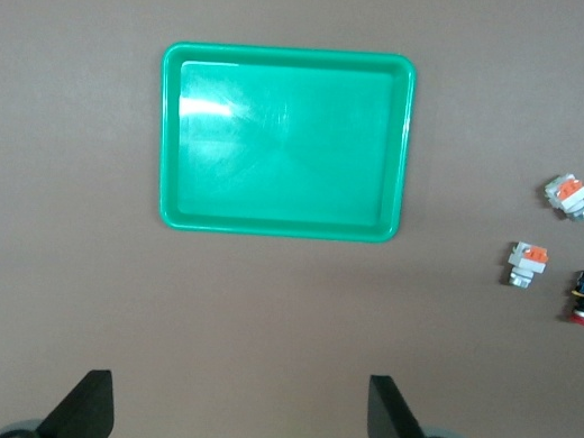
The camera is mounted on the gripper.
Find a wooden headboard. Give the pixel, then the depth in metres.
can't see any wooden headboard

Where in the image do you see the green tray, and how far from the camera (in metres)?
(x=288, y=142), 0.621 m

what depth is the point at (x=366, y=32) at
0.602 m

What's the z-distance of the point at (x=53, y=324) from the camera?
0.652 m

